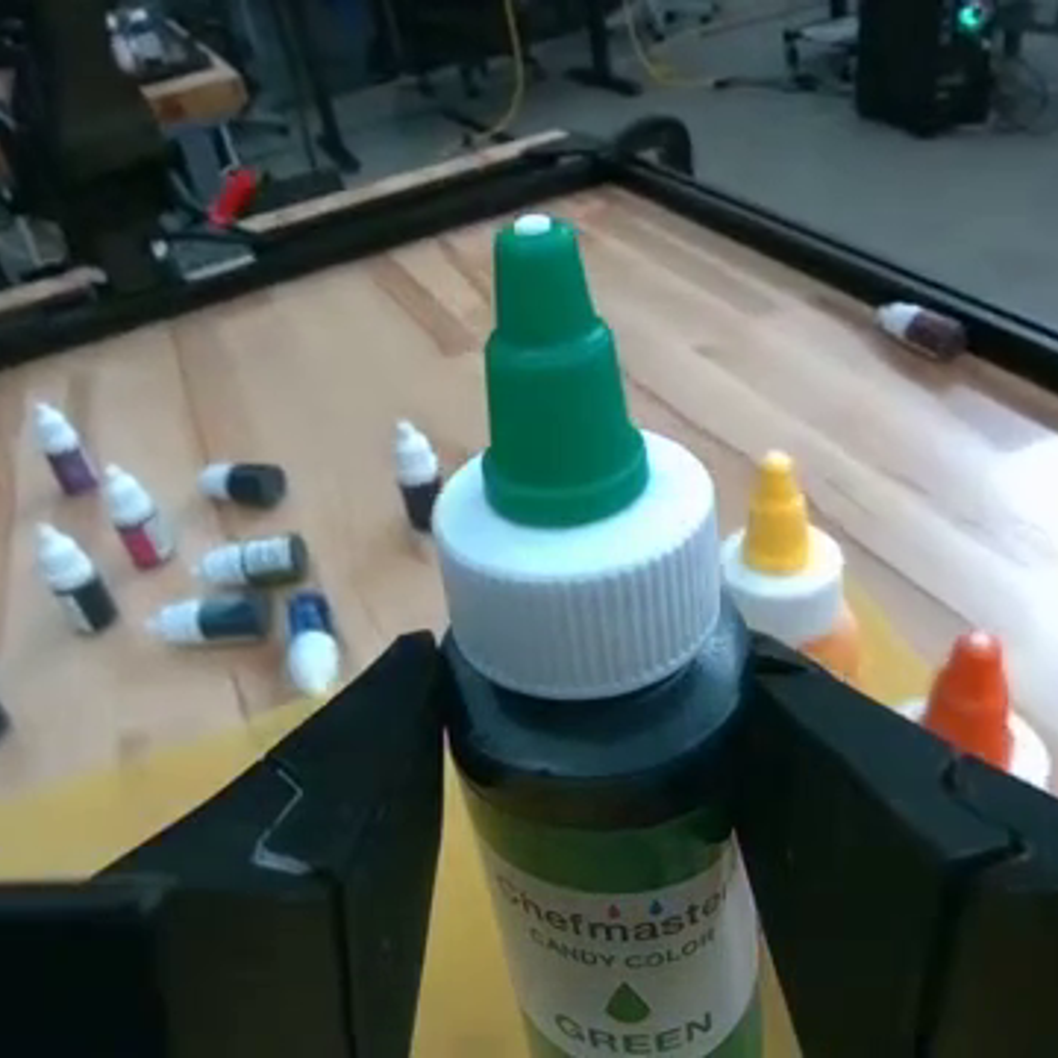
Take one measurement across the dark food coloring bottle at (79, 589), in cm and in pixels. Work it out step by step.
Real size ≈ 4.9 cm
Endpoints: (40, 524), (102, 627)
Size in the image = √((102 − 40)² + (627 − 524)²) = 120 px
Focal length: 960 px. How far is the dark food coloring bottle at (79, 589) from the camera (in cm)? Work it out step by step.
Depth = focal length × real size / size in the image = 960 × 4.9 / 120 = 39.2 cm
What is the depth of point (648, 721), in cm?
8.9
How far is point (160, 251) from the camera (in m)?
0.67
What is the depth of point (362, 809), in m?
0.07
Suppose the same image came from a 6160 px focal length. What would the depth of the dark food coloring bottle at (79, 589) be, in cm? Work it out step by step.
Depth = focal length × real size / size in the image = 6160 × 4.9 / 120 = 251.5 cm
